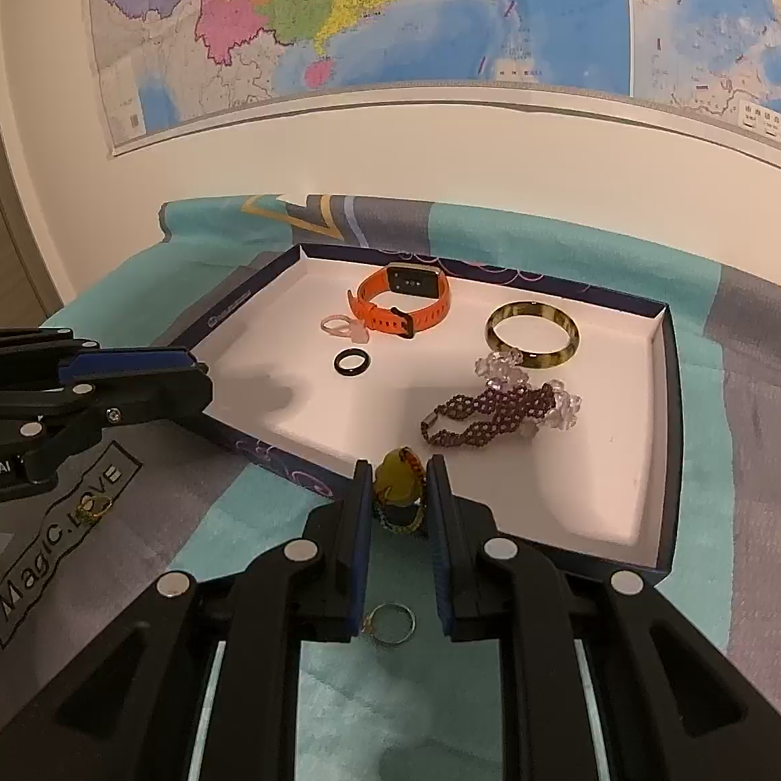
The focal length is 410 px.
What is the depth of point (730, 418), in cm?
19.0
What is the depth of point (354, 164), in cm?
37.0
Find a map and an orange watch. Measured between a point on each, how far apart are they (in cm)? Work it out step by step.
Map: at (241, 32), depth ≈ 31.1 cm
Orange watch: at (414, 279), depth ≈ 30.0 cm
Gap in the image plane ≈ 34.7 cm
Depth gap = 31.1 - 30.0 = 1.1 cm
Straight-line distance = sqrt(gap in the image plane^2 + depth gap^2) = sqrt(34.7^2 + 1.1^2) = 34.7 cm
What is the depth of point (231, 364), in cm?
27.1
